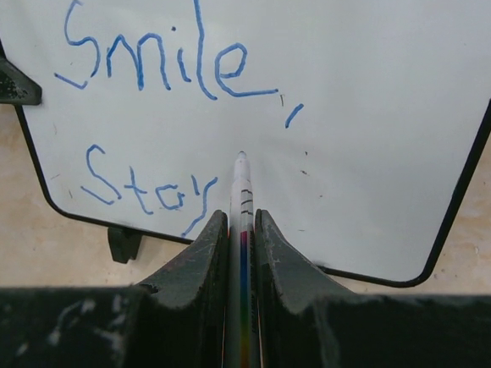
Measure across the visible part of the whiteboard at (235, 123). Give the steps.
Real size ≈ 30.4 cm
Edge pixels: (23, 123), (481, 123)
Size in pixels = 481 − 23 = 458 px
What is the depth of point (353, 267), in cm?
26.4
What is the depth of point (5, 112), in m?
0.385
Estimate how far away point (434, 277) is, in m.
0.283
